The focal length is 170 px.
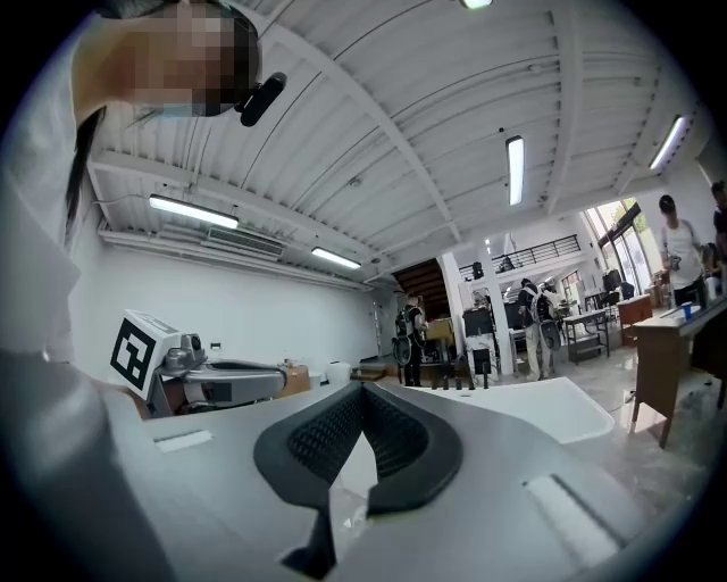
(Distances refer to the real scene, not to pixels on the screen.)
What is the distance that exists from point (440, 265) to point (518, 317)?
2035mm

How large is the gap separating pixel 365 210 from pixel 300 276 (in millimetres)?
2021

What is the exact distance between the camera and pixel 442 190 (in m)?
2.018

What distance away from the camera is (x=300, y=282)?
3693 mm

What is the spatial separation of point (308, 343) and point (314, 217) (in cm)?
251.2

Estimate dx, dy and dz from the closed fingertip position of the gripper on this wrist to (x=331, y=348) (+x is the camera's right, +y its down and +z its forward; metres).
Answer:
(-0.787, 1.256, 3.795)

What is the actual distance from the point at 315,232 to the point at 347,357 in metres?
3.097

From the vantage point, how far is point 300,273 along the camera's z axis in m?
3.260

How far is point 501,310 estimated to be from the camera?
2516mm

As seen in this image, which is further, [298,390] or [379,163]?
[298,390]

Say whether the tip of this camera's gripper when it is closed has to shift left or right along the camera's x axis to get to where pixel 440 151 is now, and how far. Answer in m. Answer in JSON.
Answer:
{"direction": "right", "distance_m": 0.812}

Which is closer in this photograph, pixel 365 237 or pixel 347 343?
pixel 365 237

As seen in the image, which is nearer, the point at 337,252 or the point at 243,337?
the point at 243,337

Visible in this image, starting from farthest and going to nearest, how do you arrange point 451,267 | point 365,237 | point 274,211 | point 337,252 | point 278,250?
point 451,267
point 337,252
point 365,237
point 278,250
point 274,211

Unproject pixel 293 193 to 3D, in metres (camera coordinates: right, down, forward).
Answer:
(-0.876, -1.221, 1.854)

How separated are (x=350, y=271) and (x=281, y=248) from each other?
1.959m

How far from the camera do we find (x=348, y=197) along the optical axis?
2.049 metres

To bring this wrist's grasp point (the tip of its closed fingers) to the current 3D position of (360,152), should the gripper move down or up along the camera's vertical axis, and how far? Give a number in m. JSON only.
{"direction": "up", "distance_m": 1.467}

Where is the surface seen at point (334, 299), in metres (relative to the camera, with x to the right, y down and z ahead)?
(-0.774, 0.169, 4.334)

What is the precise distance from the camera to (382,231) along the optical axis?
2.910 meters

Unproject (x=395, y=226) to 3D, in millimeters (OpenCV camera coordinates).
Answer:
(534, -1138, 2818)

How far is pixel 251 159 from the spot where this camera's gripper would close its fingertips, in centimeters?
214.2

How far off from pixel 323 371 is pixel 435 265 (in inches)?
141.48

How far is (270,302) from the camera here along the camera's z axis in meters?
3.087

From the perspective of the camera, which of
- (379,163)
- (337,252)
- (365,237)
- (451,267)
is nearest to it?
(379,163)

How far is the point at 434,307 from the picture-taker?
14.855 ft

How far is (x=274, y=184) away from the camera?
165.8cm
